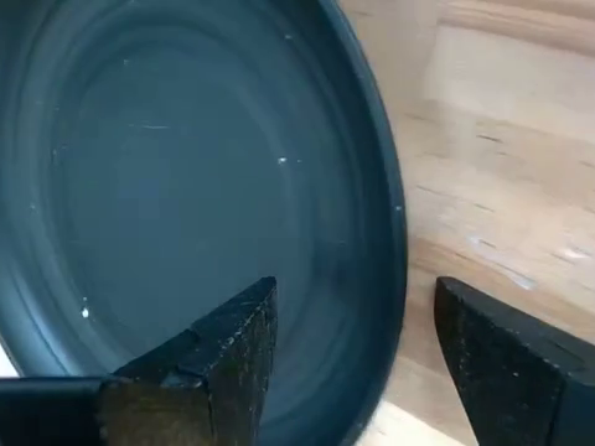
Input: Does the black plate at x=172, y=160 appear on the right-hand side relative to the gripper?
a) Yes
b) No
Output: b
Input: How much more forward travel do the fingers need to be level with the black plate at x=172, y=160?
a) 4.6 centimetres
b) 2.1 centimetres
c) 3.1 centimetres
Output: a
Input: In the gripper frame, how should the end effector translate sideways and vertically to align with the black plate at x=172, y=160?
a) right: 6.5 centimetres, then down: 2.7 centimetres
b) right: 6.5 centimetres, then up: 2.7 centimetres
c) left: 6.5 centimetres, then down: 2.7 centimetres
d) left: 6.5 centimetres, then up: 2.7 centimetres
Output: d
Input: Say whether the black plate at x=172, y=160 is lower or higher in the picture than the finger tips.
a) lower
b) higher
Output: b
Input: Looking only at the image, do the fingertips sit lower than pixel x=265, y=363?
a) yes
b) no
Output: b
